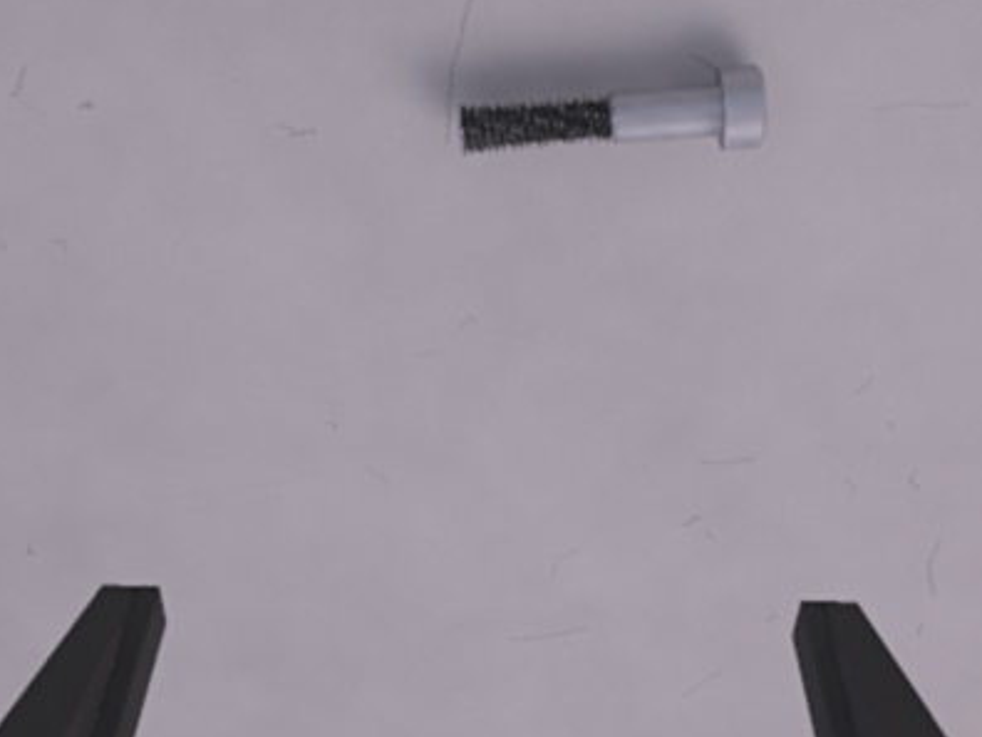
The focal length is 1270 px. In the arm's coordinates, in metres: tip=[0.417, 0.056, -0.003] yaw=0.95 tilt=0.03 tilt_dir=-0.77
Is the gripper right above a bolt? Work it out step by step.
Bolt: at (631, 115)
Spot straight below the gripper: (493, 193)
Error right in the image ≈ 0.020 m
Error up in the image ≈ 0.020 m
Image right, in the arm's axes = (cos(yaw), sin(yaw)) = (cos(0.95), sin(0.95)) = (0.582, 0.813)
Image up, in the arm's axes = (-sin(yaw), cos(yaw)) = (-0.813, 0.582)
Move = error right * image right + error up * image up = 0.020 * (0.582, 0.813) + 0.020 * (-0.813, 0.582) = (-0.005, 0.028) m
Goal = tip + move = (0.417, 0.056) + (-0.005, 0.028) = (0.412, 0.084) m
Length of the move = sqrt((-0.005)^2 + 0.028^2) = 0.028 m
Lined up (within 0.02 m)? 0.028 >= 0.02, so no
